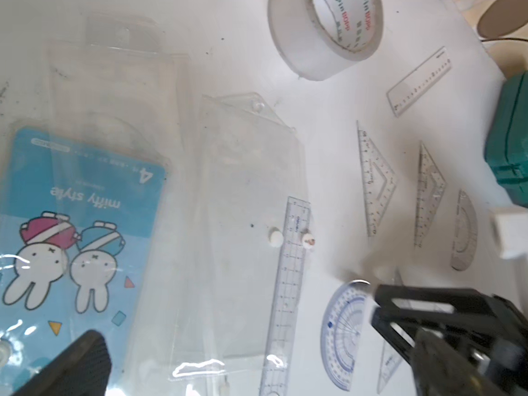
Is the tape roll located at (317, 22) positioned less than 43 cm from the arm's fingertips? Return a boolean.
true
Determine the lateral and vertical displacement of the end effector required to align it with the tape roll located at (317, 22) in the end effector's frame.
4.4 cm right, 7.9 cm up
